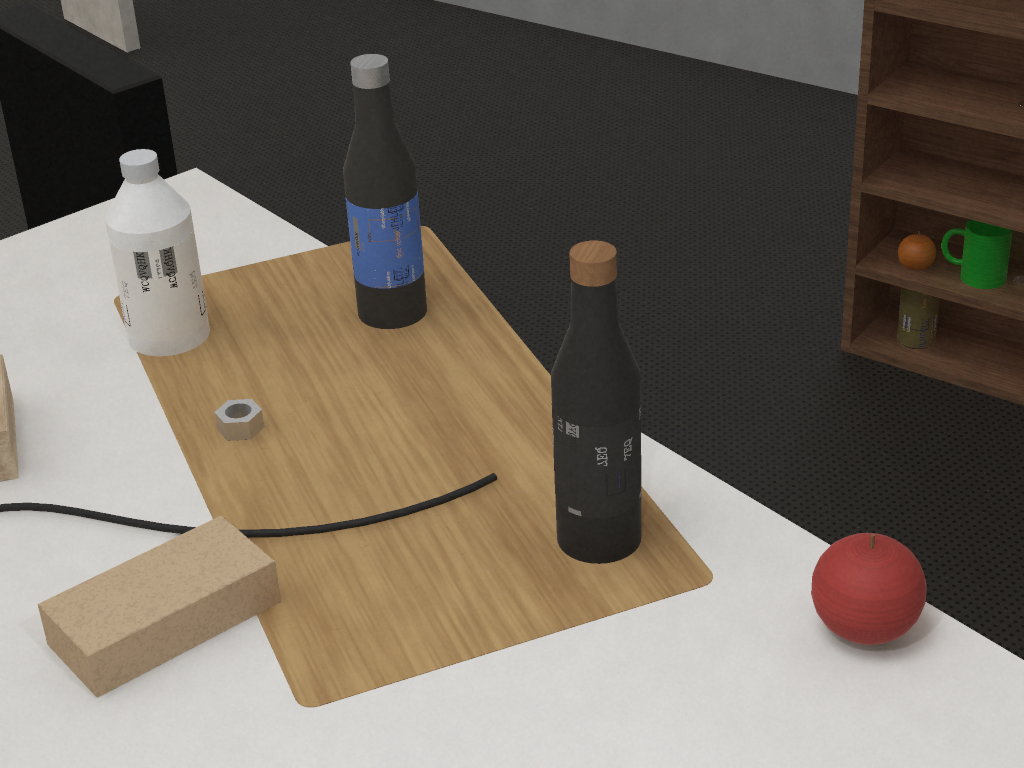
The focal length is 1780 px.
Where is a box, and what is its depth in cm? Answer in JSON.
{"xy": [159, 604], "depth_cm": 116.6}
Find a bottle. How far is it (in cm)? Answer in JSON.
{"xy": [596, 418], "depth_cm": 117.3}
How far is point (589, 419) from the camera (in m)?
1.174
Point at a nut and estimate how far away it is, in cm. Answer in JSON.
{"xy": [239, 419], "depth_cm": 138.0}
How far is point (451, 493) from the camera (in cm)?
130.6
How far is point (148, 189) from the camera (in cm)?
143.3
